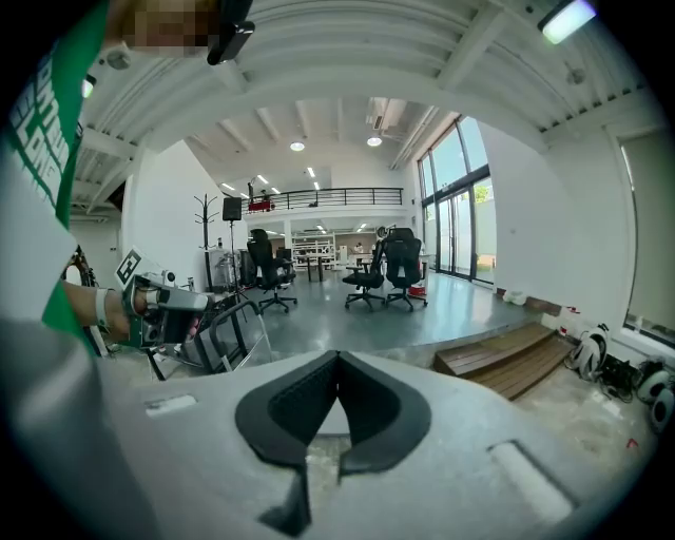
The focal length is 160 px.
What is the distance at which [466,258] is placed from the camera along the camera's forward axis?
356.2 centimetres

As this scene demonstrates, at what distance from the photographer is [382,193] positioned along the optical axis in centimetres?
635.5

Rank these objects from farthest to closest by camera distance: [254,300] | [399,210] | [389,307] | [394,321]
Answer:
[399,210], [254,300], [389,307], [394,321]

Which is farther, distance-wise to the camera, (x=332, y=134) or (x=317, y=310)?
(x=332, y=134)

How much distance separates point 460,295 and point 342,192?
228.91 inches

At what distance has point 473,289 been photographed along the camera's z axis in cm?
277.3

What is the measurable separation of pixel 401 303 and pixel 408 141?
5.47 meters

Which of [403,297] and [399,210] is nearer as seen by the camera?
[403,297]

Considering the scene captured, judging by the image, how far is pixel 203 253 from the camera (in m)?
2.95

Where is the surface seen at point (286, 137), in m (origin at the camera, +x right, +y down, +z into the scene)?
(-2.071, -5.179, 4.876)

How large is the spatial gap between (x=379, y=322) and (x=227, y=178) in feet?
28.42

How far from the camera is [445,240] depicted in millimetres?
4389

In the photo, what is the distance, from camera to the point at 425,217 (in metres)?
5.42

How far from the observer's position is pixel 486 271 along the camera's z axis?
2894 mm

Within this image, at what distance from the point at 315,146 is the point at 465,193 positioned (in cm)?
554.9

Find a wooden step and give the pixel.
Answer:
[506, 355]

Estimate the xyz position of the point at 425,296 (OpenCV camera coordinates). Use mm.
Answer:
(1507, 435, 2608)

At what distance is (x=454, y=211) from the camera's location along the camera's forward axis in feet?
12.58
